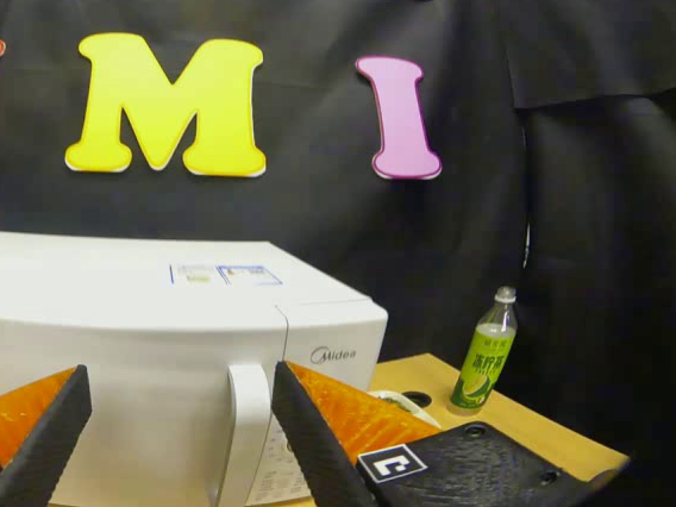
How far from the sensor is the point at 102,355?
16.1 cm

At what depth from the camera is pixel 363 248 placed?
2.311 ft

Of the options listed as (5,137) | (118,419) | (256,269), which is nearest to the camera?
(118,419)

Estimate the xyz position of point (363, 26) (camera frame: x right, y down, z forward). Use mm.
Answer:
(100, -523, 682)

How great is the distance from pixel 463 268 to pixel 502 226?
15.7 centimetres

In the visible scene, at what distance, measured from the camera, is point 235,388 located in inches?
7.19

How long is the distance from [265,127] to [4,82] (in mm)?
475

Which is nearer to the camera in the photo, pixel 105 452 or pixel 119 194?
pixel 105 452

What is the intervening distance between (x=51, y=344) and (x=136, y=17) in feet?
2.15

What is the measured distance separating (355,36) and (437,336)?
2.387ft

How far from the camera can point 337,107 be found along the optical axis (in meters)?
0.66

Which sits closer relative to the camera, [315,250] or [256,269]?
[256,269]

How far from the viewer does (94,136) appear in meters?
0.48

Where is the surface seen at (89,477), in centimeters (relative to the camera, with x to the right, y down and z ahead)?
(-13.7, 17.9, 17.3)

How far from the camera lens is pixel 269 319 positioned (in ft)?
0.67

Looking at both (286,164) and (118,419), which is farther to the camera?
(286,164)

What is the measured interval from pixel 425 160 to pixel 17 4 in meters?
0.86

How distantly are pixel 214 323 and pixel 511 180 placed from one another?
2.794 feet

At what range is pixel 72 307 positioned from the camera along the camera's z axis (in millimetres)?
166

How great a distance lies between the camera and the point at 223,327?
189mm

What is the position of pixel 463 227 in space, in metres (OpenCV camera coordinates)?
(0.277, -0.052, 0.799)

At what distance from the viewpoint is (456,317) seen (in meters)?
0.83

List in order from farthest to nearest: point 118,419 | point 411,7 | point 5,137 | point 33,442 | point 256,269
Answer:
point 411,7
point 5,137
point 256,269
point 118,419
point 33,442
